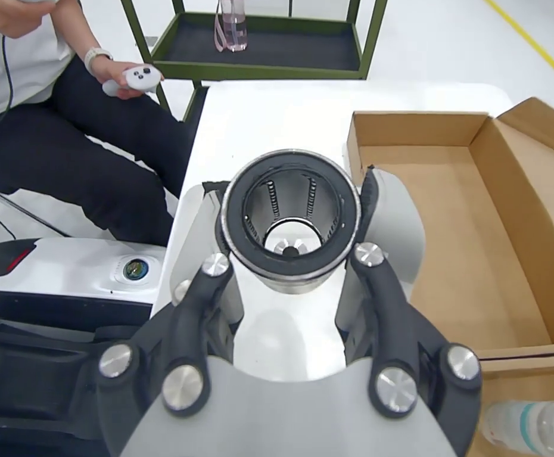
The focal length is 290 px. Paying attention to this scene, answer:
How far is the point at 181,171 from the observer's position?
666 millimetres

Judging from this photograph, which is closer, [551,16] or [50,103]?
[50,103]

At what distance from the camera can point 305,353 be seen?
1.038 feet

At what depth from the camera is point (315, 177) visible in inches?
4.44

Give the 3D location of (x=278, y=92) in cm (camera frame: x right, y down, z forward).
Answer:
(-0.1, -26.1, 51.9)

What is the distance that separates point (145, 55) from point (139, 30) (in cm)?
7.0

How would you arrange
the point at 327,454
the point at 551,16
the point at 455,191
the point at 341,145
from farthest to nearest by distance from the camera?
the point at 551,16, the point at 341,145, the point at 455,191, the point at 327,454

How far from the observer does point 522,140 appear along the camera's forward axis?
37.0 cm

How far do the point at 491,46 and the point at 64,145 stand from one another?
7.805 ft

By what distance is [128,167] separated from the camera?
587 mm

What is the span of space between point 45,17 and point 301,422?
2.516 ft

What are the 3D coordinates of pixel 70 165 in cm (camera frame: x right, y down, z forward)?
(-39.2, -12.0, 55.0)

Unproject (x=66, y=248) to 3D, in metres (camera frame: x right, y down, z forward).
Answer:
(-0.460, 0.043, 0.657)

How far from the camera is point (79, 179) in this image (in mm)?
555

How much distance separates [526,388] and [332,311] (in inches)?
8.49

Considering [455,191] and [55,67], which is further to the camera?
[55,67]

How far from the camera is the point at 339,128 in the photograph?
466 millimetres

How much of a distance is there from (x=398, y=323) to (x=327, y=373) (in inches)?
10.45

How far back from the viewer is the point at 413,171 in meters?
0.41

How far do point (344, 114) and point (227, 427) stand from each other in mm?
504

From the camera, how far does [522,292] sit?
12.48 inches

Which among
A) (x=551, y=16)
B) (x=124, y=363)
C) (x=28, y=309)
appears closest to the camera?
(x=124, y=363)

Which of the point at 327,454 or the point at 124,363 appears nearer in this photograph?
the point at 327,454
